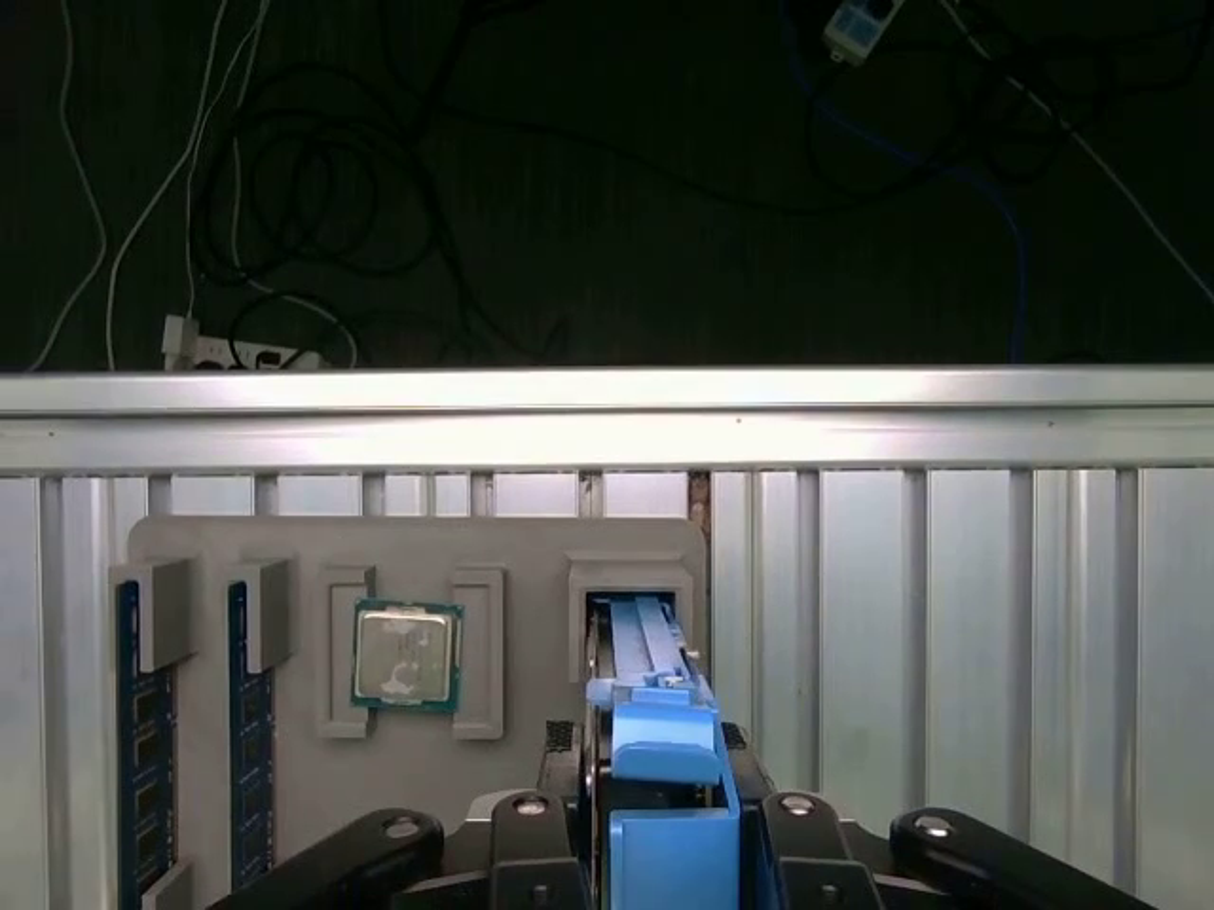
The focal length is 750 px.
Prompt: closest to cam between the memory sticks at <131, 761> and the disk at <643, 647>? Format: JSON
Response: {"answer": "disk"}

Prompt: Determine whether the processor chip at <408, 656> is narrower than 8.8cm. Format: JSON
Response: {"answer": true}

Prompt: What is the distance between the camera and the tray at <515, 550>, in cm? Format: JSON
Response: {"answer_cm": 26.7}

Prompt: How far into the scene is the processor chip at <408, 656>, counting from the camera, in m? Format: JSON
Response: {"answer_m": 0.255}

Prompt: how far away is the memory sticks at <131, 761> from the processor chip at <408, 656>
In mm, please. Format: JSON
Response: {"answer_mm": 95}

